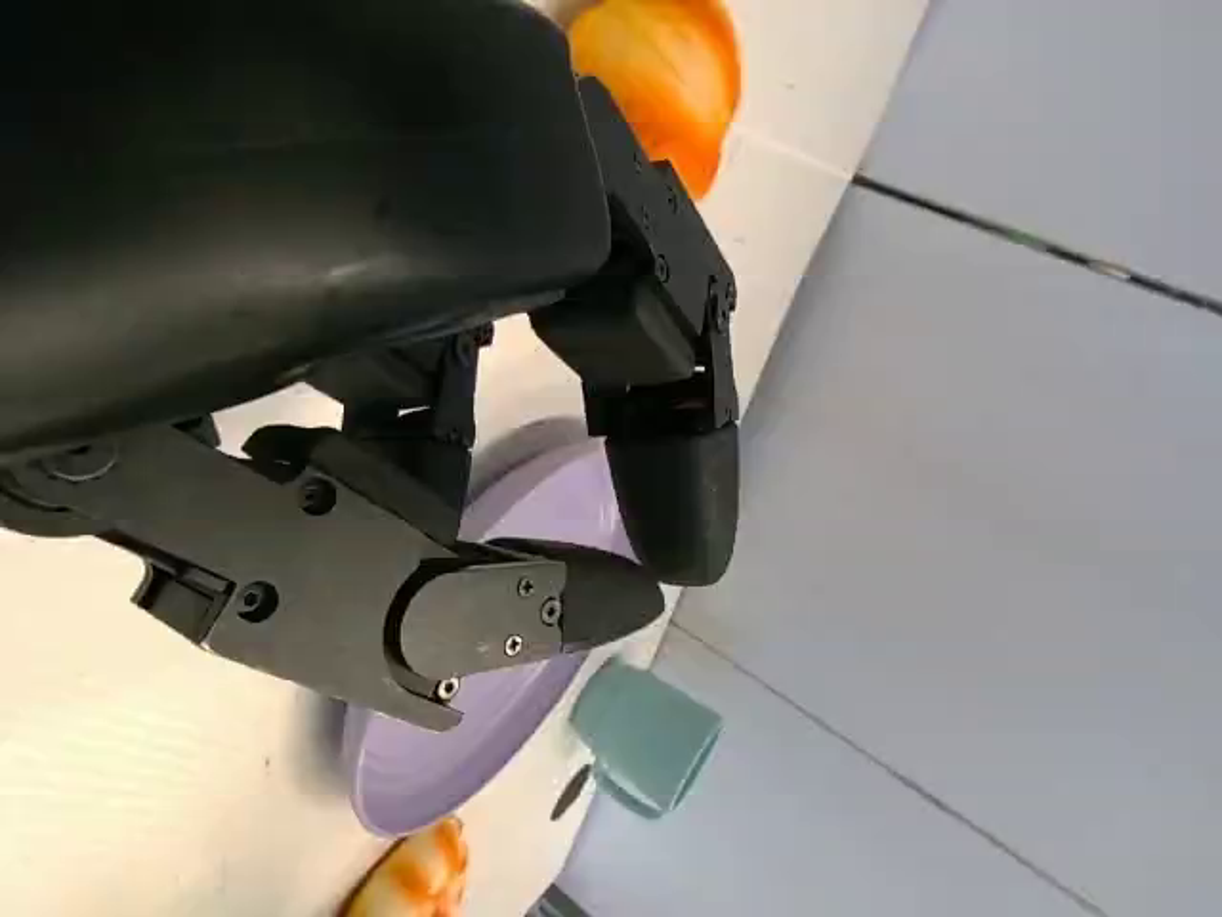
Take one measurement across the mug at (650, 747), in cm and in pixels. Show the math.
Physical size ≈ 9.4 cm
Edge pixels: (577, 703), (696, 775)
Apparent size = sqrt((696 - 577)^2 + (775 - 703)^2) = 139 px
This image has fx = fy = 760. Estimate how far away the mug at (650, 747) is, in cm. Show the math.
Depth = focal length * physical size / apparent size = 760 * 9.4 / 139 = 51.4 cm
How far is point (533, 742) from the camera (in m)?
0.48
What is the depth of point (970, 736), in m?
0.51
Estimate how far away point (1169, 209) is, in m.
0.41
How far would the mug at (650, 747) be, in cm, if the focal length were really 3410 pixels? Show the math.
Depth = focal length * physical size / apparent size = 3410 * 9.4 / 139 = 230.6 cm
